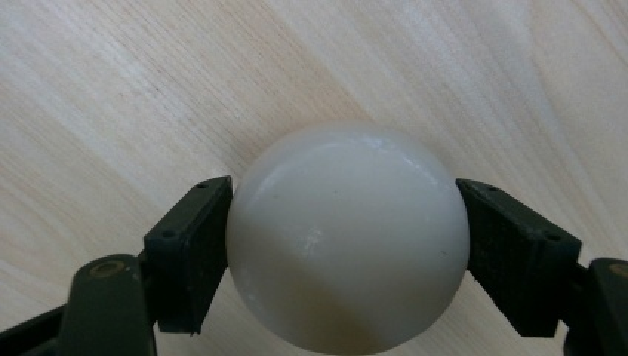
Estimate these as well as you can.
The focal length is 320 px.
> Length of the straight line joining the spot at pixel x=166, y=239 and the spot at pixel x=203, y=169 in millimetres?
62 millimeters
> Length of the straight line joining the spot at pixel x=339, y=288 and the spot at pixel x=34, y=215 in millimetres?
129 millimeters
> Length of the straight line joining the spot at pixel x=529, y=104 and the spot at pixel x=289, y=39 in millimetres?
89 millimeters
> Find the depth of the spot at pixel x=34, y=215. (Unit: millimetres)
128 millimeters
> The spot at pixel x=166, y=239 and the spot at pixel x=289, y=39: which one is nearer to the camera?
the spot at pixel x=166, y=239
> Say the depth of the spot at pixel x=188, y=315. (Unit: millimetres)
68 millimeters
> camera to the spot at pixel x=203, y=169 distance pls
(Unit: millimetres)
123 millimeters
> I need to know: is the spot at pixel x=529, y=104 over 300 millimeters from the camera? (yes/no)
no
